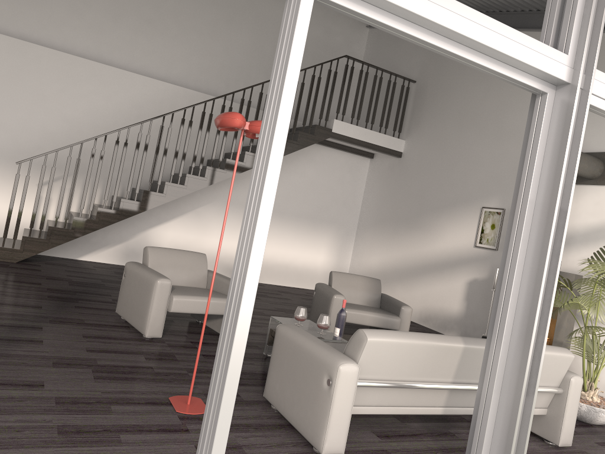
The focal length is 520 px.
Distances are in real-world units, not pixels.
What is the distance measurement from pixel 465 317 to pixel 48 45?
776 centimetres

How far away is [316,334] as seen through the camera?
168 inches

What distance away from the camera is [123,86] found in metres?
8.13

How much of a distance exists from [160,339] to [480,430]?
109 inches

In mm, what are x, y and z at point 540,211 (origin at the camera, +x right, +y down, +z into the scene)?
(1265, 25, 2785)

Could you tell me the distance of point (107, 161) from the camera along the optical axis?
8095 mm

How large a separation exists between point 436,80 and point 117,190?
5480 mm

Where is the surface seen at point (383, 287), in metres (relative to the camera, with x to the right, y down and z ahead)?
(1.41, 1.41, 9.17)

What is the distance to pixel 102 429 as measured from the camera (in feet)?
8.77

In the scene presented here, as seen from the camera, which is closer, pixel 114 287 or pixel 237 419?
pixel 237 419

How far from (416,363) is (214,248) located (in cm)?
627

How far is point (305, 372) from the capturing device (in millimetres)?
3061

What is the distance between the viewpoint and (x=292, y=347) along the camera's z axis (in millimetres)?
3254

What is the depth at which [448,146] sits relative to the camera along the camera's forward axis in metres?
8.35

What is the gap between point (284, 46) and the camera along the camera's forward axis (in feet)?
6.91

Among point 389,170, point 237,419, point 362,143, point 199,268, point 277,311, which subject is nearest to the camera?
point 237,419

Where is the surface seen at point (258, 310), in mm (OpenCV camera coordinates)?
(-565, 1333, 6717)

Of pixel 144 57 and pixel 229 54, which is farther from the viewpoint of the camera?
pixel 229 54

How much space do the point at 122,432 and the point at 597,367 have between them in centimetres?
401

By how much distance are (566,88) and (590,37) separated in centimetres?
32

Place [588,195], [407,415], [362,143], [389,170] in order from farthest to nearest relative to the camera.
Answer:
[389,170] → [362,143] → [588,195] → [407,415]

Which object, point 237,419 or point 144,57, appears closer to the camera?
point 237,419

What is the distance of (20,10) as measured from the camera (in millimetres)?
8308
